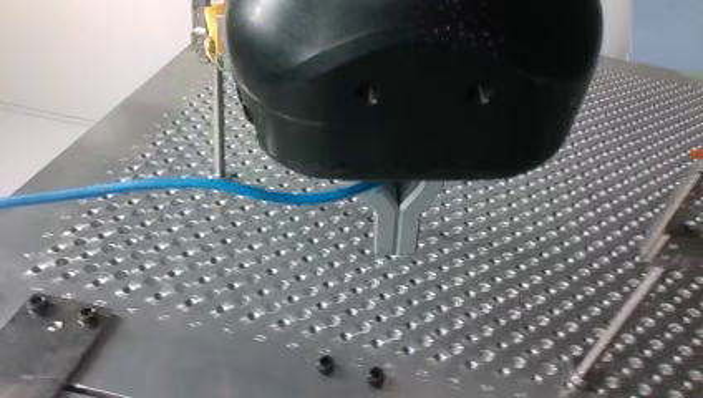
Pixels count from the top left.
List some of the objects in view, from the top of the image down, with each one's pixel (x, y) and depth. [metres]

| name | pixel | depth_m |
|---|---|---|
| metal rod | [219, 108] | 0.379 |
| black bolt | [38, 304] | 0.291 |
| black bolt | [88, 315] | 0.291 |
| black metal plate | [40, 349] | 0.276 |
| black bolt | [325, 365] | 0.298 |
| metal rod | [581, 373] | 0.314 |
| black bolt | [377, 377] | 0.298 |

